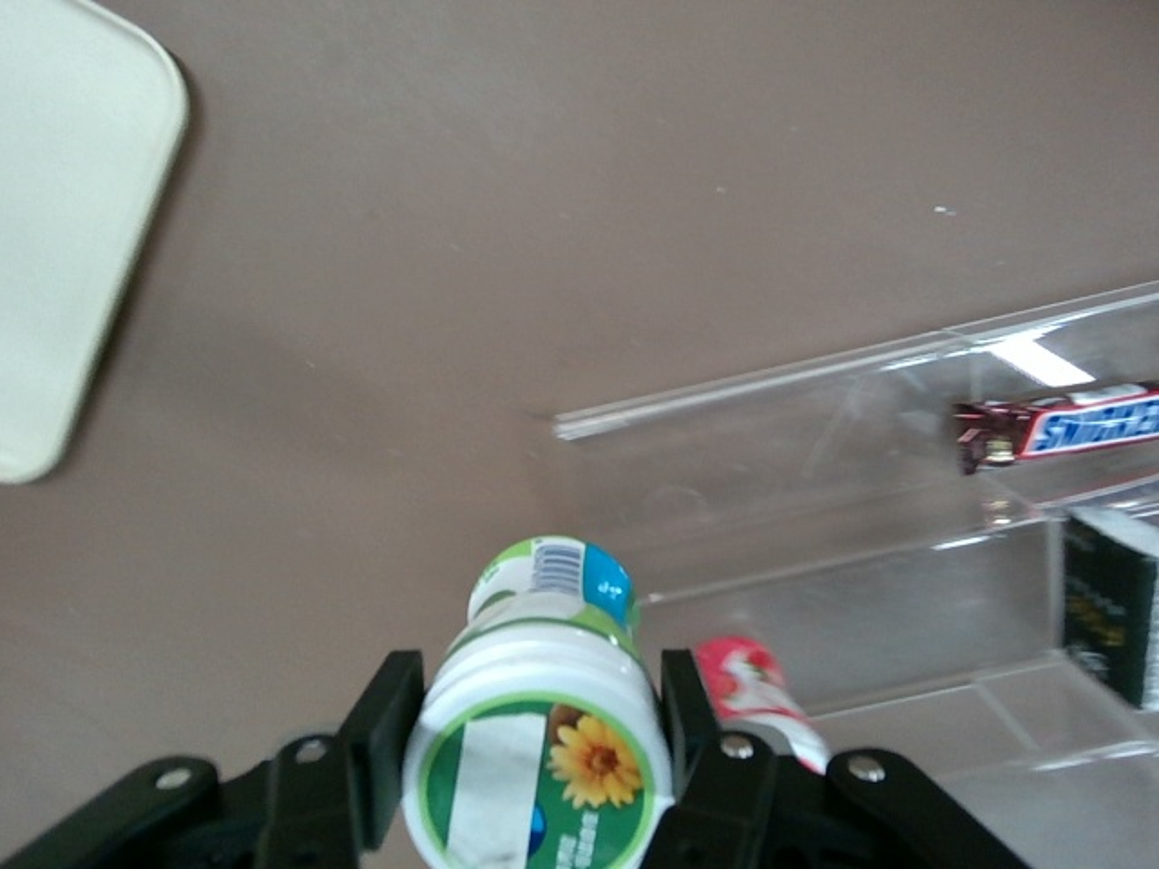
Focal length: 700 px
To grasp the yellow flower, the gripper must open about 1.4 centimeters.
